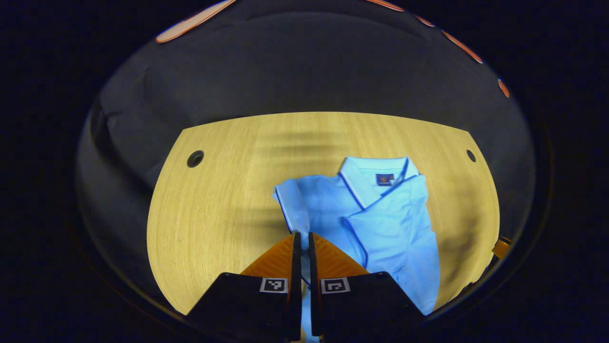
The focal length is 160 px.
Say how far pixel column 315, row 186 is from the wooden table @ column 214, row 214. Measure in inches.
Best guess: 8.0 inches.
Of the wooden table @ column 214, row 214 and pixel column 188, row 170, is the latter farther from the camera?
Yes
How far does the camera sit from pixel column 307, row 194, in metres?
0.253 metres.
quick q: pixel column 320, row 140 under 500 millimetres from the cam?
Yes
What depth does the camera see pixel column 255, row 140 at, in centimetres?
33.5 centimetres, roughly.
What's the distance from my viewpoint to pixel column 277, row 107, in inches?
Its depth is about 13.9 inches.
